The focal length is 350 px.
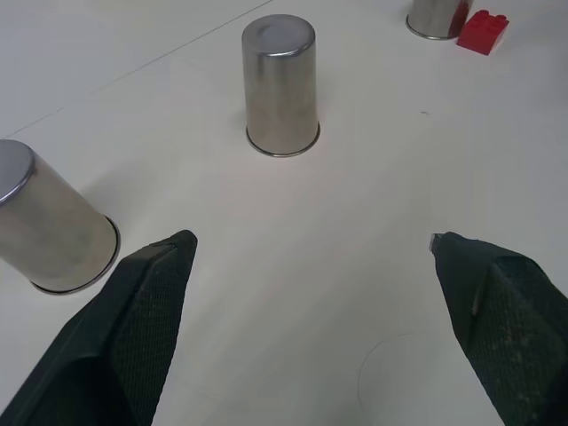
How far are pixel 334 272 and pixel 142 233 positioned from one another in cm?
13.0

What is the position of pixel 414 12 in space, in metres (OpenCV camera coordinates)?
(0.124, -0.193, 0.332)

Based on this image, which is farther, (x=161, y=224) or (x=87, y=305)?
(x=161, y=224)

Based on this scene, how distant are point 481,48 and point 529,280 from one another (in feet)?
1.070

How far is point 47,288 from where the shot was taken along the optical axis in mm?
216

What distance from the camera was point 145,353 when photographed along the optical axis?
2.61 inches

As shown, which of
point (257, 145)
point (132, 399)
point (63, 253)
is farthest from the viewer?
point (257, 145)

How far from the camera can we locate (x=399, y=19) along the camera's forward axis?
0.352m

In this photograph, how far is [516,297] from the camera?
0.212ft

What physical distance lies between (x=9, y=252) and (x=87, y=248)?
41mm

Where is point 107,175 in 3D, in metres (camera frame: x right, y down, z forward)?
(-0.133, -0.029, 0.262)

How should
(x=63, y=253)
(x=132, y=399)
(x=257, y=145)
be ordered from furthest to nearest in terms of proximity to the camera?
1. (x=257, y=145)
2. (x=63, y=253)
3. (x=132, y=399)

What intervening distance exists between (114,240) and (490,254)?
0.733 feet

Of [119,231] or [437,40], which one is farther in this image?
[437,40]

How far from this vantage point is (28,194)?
17.1 cm

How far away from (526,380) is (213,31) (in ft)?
1.240

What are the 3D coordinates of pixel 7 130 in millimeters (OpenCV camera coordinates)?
(-235, -71, 293)

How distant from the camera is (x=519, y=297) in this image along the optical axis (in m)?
0.064

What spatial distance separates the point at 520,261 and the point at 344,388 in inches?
5.19

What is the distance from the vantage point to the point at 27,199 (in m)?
0.171

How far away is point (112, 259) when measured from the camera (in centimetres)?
22.9

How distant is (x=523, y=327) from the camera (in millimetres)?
63

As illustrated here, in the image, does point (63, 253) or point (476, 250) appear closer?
point (476, 250)
